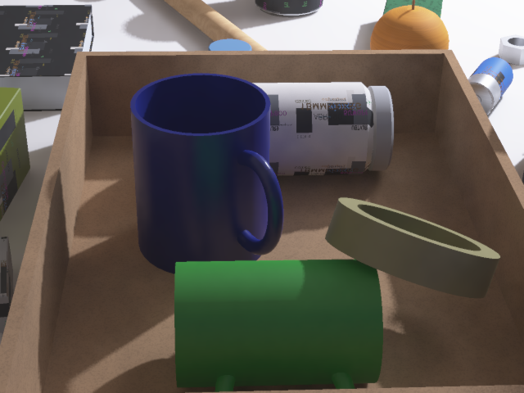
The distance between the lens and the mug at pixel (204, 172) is 615mm.
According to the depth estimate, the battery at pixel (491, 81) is 858mm from the camera.
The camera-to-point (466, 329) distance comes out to 616mm.
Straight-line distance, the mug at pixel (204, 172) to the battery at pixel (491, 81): 347mm.
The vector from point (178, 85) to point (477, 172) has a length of 219mm.
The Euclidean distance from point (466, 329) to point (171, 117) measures 243mm.
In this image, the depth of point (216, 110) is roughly 688mm.
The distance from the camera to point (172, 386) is 568mm.
